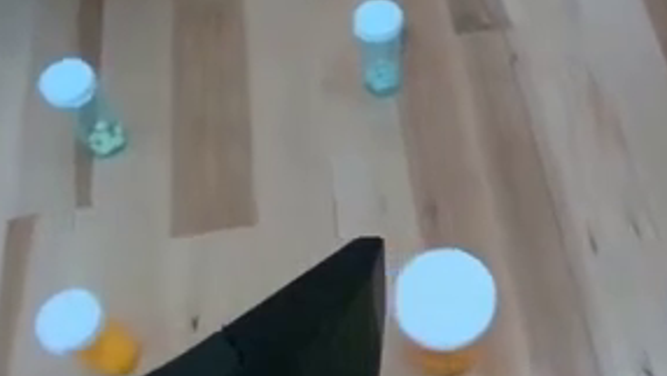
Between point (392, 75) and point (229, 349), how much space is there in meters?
0.392

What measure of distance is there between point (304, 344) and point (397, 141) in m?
0.378

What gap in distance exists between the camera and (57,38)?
508 millimetres

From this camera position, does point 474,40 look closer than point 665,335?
No

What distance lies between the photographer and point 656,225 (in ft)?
1.322

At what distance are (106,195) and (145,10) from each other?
134 millimetres

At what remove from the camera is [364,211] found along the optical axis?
42.7 cm

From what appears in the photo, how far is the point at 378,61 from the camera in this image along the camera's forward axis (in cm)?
43.6

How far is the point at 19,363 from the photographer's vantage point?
410mm

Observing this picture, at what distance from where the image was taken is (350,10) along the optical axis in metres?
0.496

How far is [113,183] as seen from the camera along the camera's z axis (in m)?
0.453

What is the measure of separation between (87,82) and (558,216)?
26.1 centimetres

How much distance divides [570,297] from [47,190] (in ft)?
0.970

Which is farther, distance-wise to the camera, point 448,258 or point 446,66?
point 446,66

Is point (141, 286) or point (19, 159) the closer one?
point (141, 286)

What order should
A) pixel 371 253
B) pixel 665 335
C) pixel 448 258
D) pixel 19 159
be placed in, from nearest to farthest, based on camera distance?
pixel 371 253 < pixel 448 258 < pixel 665 335 < pixel 19 159

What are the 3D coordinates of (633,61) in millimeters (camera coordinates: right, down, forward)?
(192, -80, 455)

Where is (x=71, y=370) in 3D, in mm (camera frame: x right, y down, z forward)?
(-126, 89, 405)

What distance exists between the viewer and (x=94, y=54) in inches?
19.64

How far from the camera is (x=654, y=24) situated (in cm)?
46.8

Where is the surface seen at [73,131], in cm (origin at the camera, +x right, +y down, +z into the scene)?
(-14.9, -3.4, 47.3)

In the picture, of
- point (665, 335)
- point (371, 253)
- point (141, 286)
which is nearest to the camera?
point (371, 253)

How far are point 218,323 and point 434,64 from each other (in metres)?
0.200
